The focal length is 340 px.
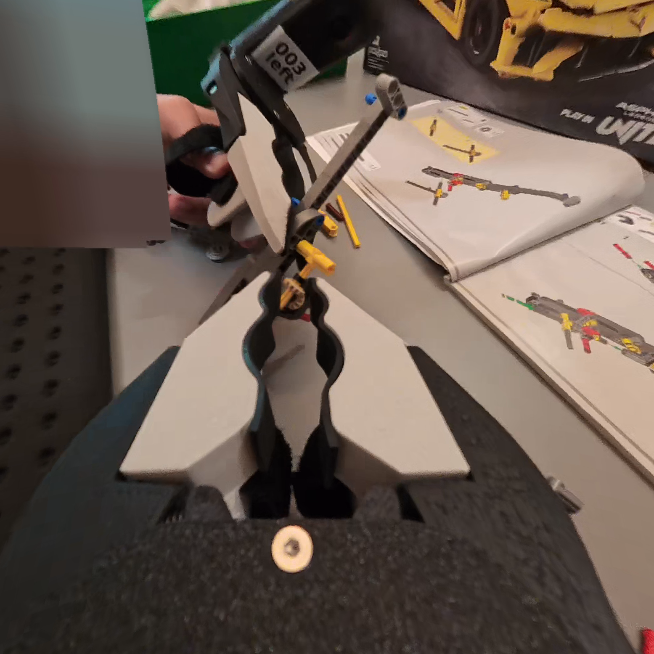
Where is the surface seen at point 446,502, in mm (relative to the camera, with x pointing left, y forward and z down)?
(-20, 62, 30)

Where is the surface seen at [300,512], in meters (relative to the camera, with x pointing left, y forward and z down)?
(0.015, 0.177, 0.094)

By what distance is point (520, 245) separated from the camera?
26.9 cm

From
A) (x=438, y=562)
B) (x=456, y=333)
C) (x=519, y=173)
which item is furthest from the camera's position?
(x=519, y=173)

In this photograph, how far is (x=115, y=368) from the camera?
0.221 metres

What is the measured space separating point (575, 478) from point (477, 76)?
1.414ft

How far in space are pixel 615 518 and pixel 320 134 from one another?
41.4cm

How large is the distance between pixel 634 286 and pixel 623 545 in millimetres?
173

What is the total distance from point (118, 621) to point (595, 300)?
301 millimetres

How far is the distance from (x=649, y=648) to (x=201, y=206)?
0.316m

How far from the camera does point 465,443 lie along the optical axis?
73mm

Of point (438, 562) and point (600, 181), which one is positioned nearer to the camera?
point (438, 562)

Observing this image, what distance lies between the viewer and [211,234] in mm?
292

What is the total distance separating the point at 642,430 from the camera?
201 mm

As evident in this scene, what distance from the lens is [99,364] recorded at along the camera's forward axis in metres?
0.208

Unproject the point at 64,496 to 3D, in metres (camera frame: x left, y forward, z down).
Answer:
(0.047, 0.057, 0.030)

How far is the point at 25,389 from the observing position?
0.617ft

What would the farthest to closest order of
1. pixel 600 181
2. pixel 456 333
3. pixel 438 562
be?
pixel 600 181
pixel 456 333
pixel 438 562

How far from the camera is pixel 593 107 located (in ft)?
1.154

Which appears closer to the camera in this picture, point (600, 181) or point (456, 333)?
point (456, 333)

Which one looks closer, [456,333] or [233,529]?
[233,529]

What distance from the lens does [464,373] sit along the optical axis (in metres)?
0.223

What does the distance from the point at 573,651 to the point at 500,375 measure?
194 millimetres
